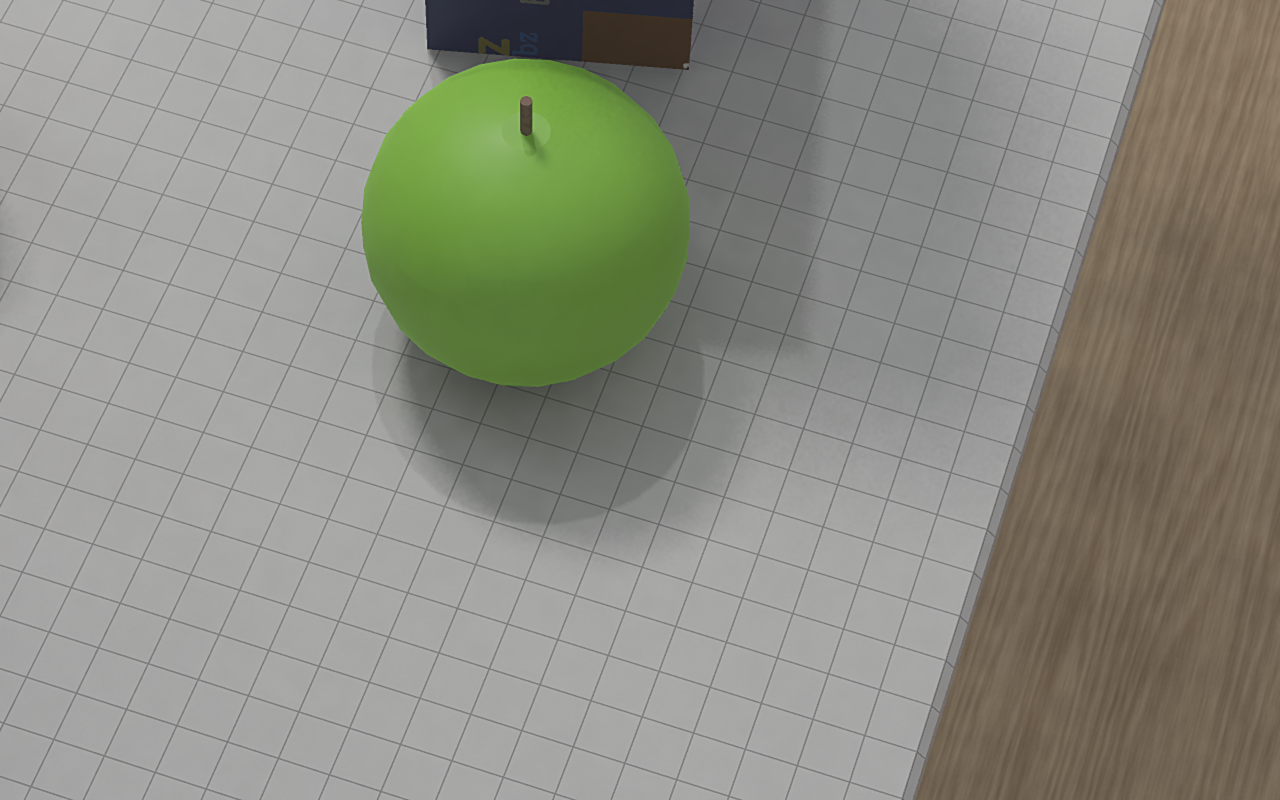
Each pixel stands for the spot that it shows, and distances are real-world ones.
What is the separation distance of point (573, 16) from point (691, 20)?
28mm

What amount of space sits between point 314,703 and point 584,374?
91 millimetres

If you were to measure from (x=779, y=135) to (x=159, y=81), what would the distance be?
0.482 feet

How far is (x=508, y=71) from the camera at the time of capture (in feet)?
2.143

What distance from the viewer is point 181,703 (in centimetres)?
63.9

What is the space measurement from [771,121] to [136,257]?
0.497 ft

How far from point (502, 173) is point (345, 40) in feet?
0.377

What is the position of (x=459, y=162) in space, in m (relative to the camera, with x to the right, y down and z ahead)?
(-0.037, -0.049, 0.637)

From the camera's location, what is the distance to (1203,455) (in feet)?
5.039

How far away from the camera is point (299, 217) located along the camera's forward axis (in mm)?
706

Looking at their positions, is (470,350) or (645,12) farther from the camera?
(645,12)

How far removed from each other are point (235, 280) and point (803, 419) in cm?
13.3

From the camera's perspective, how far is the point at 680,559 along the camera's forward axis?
0.661 m

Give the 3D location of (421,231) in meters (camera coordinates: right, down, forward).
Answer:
(-0.045, -0.035, 0.638)

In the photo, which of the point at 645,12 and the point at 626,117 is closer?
the point at 626,117

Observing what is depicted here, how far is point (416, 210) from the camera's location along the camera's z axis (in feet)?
2.098

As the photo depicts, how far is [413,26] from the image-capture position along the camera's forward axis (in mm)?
737

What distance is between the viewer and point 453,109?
64.6cm

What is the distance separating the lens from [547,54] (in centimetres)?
73.1

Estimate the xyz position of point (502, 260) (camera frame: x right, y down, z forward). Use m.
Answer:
(-0.028, -0.029, 0.633)
